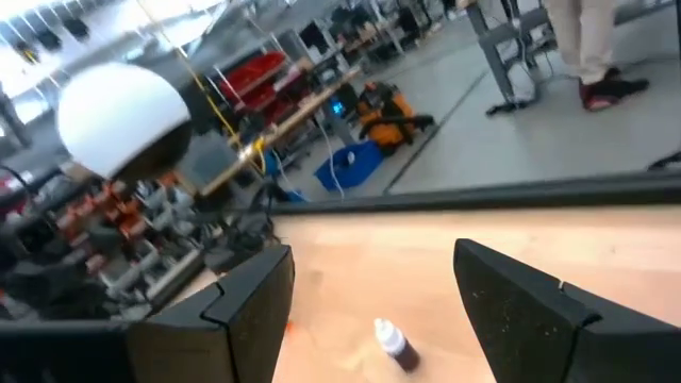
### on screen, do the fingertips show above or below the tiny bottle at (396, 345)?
Above.

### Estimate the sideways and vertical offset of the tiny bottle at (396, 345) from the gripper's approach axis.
Right by 28 mm, down by 134 mm.

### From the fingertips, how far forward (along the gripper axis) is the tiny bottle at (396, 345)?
98 mm.

